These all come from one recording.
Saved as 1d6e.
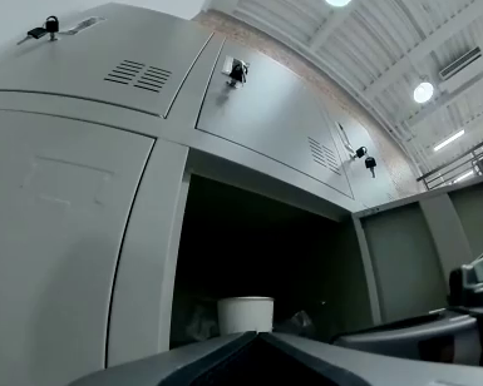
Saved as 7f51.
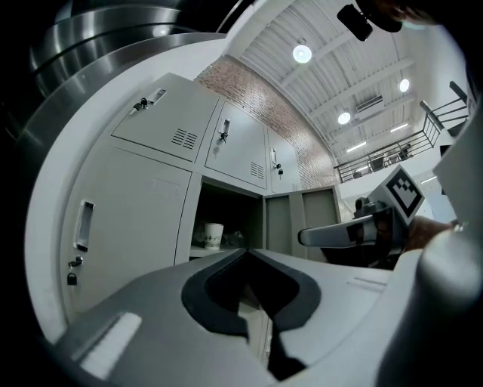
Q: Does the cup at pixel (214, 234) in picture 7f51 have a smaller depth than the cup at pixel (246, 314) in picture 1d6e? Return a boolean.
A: false
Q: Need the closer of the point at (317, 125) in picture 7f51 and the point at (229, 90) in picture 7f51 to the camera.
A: the point at (229, 90) in picture 7f51
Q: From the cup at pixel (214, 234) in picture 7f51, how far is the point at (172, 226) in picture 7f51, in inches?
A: 6.4 inches
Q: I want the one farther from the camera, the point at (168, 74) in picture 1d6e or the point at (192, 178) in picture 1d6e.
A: the point at (168, 74) in picture 1d6e
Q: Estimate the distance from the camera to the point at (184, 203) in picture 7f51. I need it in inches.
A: 10.5 inches
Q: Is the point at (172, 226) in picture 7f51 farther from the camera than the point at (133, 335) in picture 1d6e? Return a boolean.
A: true
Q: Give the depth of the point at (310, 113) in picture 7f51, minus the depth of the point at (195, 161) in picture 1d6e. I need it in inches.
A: 125.3 inches
